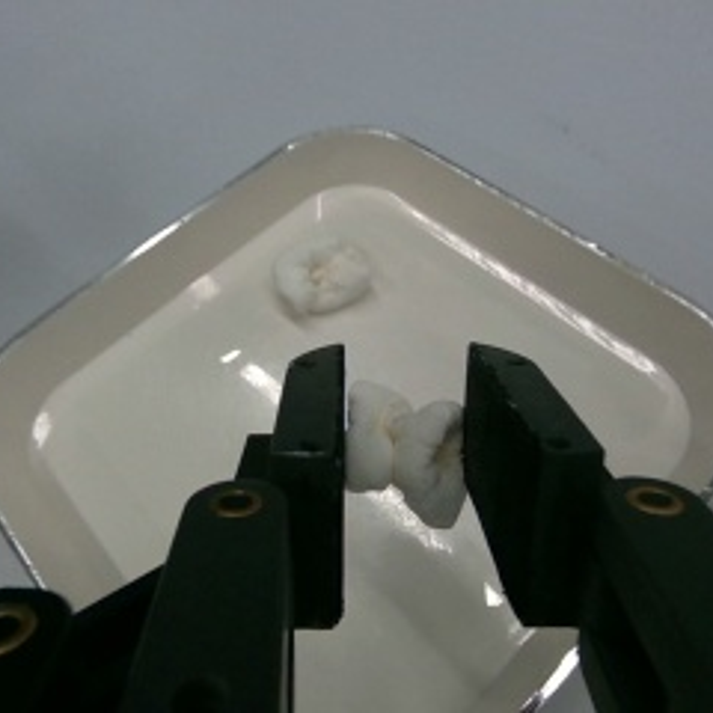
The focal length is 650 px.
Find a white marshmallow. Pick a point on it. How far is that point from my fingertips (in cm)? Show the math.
Where the fingertips would meet: pixel (403, 393), depth ≈ 11.2 cm
White marshmallow: pixel (319, 265), depth ≈ 17.7 cm
Ahead = object depth - fingertip depth = 17.7 - 11.2 = 6.5 cm
Right of the fingertips ≈ -1.8 cm
Down from the fingertips ≈ -3.1 cm
Total distance = √(ahead² + right² + down²) = √(6.5² + (-1.8)² + (-3.1)²) = 7.4 cm
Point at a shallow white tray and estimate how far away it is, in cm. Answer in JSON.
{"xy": [120, 402], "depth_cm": 17.8}
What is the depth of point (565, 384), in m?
0.162
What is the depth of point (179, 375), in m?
0.180
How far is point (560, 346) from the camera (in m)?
0.168
